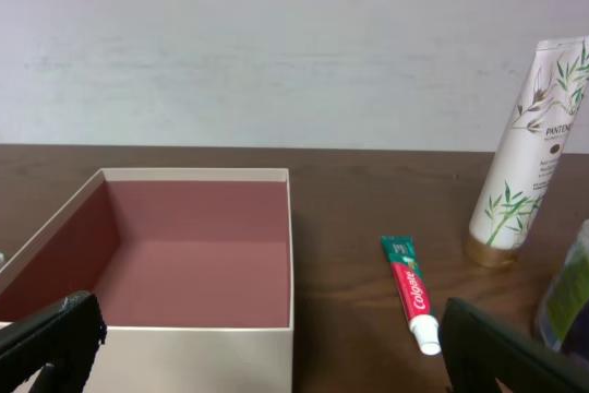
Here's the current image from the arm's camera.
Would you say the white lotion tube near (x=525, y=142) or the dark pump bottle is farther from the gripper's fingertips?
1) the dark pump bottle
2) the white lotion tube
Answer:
2
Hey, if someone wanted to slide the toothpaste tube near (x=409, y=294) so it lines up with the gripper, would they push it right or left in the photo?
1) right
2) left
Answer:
2
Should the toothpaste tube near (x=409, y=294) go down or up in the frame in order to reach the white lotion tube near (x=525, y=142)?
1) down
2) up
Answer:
2
